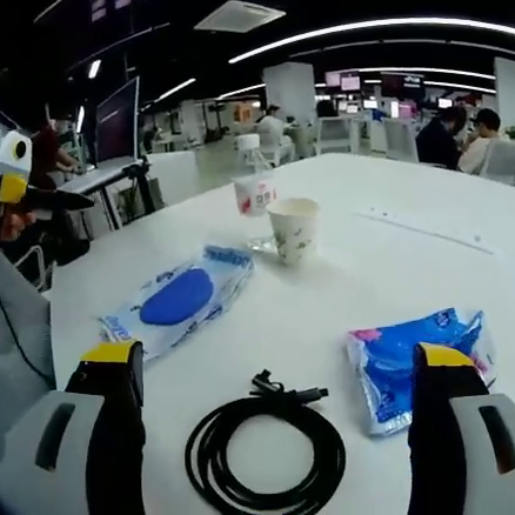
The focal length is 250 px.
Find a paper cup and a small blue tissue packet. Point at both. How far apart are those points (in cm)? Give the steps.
Paper cup: at (299, 239), depth ≈ 31.6 cm
Small blue tissue packet: at (379, 353), depth ≈ 17.2 cm
Offset in the image plane ≈ 10.5 cm
Depth offset = 31.6 − 17.2 = 14.4 cm
Straight-line distance = √(offset in the image plane² + depth offset²) = √(10.5² + 14.4²) = 17.8 cm
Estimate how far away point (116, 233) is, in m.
0.536
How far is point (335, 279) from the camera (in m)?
0.307
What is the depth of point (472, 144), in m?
1.315
